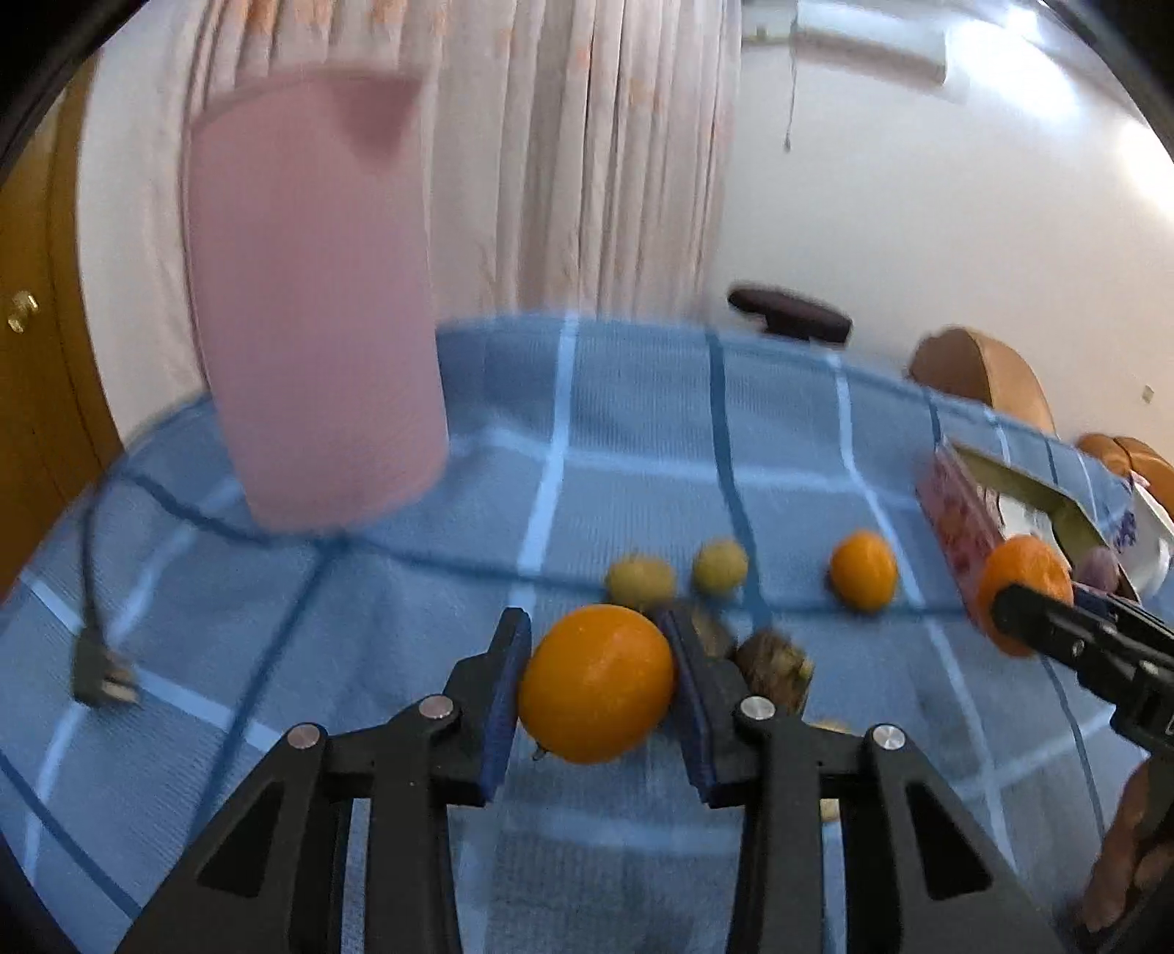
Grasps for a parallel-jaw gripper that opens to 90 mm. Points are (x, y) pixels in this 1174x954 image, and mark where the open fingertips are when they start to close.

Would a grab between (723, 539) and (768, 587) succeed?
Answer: No

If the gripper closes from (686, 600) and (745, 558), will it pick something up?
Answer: Yes

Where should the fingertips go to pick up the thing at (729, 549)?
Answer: [[692, 553], [743, 602]]

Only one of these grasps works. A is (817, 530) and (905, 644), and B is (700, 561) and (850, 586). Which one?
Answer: A

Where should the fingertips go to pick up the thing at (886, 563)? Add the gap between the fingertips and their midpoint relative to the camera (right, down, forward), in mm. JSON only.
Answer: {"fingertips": [[813, 550], [904, 613]], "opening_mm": 61, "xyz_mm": [136, 38, 197]}

